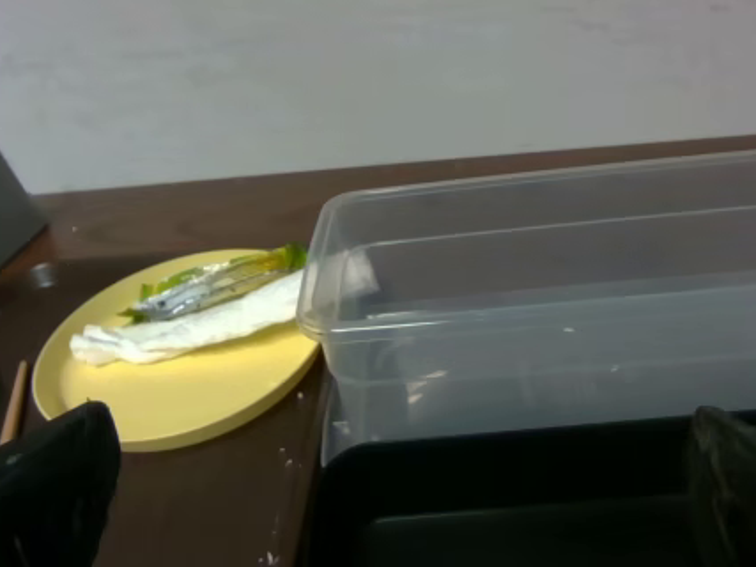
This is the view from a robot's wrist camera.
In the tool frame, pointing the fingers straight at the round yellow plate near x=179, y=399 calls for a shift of 12.8 centimetres to the left and 15.3 centimetres down.
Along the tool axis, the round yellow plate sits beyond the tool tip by 19.8 centimetres.
